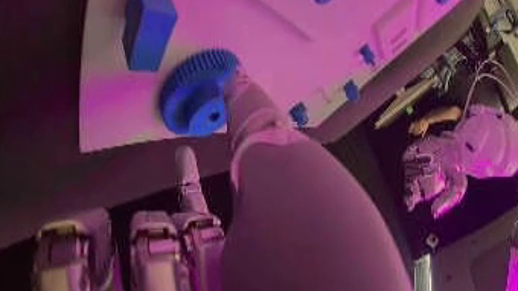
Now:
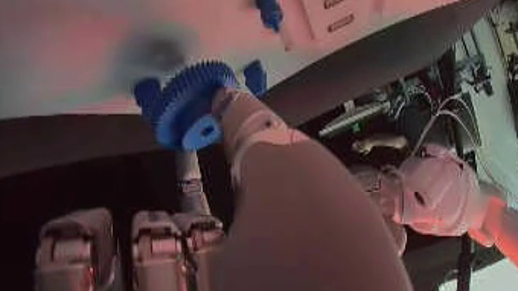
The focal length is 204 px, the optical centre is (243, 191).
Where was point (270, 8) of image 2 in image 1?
[368, 54]
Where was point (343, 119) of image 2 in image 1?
[396, 105]
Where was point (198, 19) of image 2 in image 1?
[334, 65]
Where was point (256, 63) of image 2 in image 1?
[351, 81]
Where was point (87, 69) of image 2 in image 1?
[279, 98]
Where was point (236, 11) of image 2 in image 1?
[350, 57]
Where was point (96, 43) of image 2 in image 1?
[292, 83]
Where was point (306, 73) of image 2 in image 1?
[375, 79]
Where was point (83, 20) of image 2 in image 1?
[295, 72]
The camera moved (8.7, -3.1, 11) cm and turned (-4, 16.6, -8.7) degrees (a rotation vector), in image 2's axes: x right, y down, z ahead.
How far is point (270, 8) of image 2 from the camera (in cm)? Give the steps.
In image 1: (368, 54)
Lens distortion: too large to triangulate
Depth by eye ≈ 10.6 cm
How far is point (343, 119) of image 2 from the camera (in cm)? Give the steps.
In image 1: (396, 105)
Lens distortion: too large to triangulate
Depth by eye ≈ 145.1 cm
